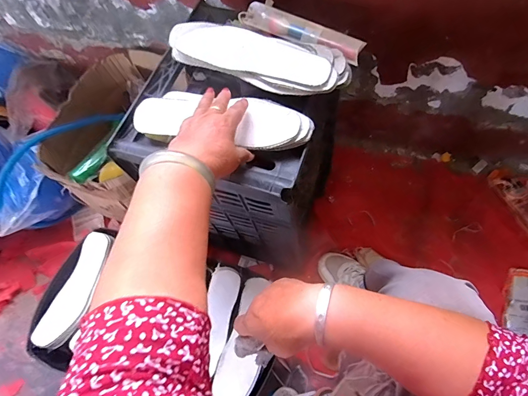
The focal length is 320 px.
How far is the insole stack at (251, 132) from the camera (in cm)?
46.2
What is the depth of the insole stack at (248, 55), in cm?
48.5
